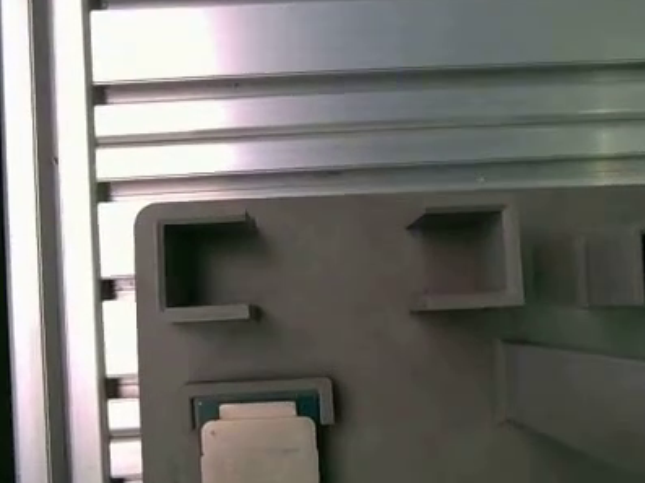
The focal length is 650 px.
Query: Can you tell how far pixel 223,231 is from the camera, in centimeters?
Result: 24.4 centimeters
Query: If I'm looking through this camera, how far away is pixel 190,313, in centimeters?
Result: 21.5 centimeters
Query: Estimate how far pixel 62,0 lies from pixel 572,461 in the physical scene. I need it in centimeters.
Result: 28.1 centimeters
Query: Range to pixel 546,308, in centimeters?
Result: 25.9 centimeters
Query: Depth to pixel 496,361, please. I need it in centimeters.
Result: 25.5 centimeters
